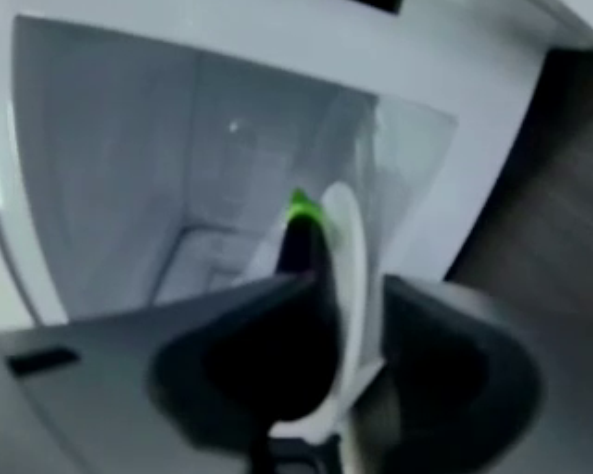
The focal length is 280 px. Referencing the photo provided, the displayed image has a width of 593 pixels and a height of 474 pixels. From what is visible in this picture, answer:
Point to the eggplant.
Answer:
(299, 232)

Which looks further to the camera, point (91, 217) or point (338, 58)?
point (91, 217)

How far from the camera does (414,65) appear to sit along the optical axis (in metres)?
0.073

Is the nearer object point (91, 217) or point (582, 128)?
point (582, 128)

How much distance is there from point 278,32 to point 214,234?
1.229 feet

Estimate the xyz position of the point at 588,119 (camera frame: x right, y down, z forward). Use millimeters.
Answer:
(111, -36, 65)

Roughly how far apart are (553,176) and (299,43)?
0.115 m

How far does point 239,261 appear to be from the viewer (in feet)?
1.342

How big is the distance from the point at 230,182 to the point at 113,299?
0.202m

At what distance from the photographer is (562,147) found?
3.13 inches

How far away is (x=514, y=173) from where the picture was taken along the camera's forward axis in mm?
107

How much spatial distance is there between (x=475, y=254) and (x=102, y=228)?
11.36 inches

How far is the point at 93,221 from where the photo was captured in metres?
0.226

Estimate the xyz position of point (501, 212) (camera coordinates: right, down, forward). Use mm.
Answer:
(100, -7, 117)

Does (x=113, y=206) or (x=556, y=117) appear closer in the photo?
(x=556, y=117)

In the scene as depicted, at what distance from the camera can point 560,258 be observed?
0.280 feet

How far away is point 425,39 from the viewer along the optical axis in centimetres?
6.7

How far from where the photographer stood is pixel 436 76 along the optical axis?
75 mm
